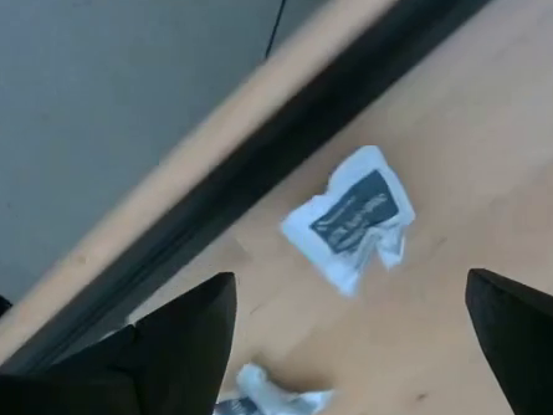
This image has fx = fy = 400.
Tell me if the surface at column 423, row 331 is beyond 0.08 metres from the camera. yes
